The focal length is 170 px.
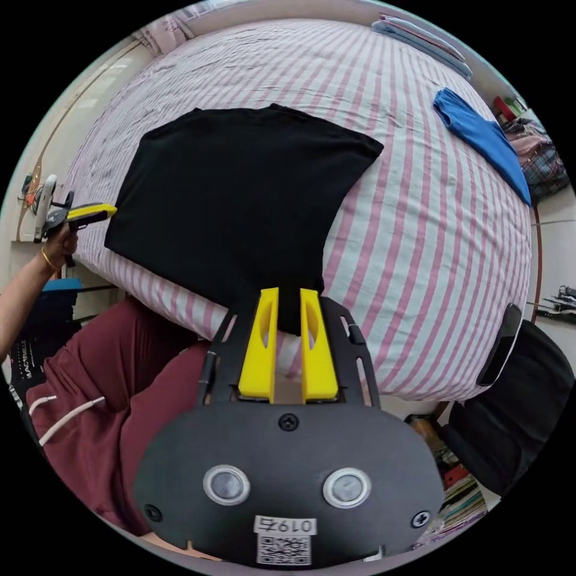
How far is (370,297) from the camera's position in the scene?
0.717ft

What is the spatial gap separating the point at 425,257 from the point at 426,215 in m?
0.070

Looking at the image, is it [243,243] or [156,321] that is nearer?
[243,243]

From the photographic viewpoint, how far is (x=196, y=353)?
0.875 ft

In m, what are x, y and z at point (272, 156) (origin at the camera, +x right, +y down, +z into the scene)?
(-0.028, -0.211, 0.210)

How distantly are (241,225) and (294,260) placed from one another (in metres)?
0.093

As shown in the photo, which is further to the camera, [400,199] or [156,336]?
[156,336]

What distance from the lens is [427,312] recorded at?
0.204 m

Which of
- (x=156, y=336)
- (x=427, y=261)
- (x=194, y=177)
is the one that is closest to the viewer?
(x=427, y=261)

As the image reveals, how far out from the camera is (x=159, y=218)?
23.8 cm

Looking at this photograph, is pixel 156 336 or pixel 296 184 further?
pixel 156 336

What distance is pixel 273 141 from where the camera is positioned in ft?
0.677

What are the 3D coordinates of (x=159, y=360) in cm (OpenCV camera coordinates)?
(-39.9, 20.5, 39.2)

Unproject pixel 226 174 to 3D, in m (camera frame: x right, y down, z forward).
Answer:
(-0.103, -0.190, 0.221)

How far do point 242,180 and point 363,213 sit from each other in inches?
7.48

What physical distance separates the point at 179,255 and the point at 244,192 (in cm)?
14.3

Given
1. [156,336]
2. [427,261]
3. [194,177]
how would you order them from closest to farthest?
[427,261] → [194,177] → [156,336]

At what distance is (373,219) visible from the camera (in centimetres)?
21.2

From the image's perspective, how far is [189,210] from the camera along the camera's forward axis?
23.1 centimetres

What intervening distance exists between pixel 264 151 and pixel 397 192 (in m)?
0.218

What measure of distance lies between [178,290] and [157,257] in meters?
0.076

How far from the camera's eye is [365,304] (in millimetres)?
221

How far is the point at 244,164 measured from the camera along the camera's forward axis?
0.216 meters
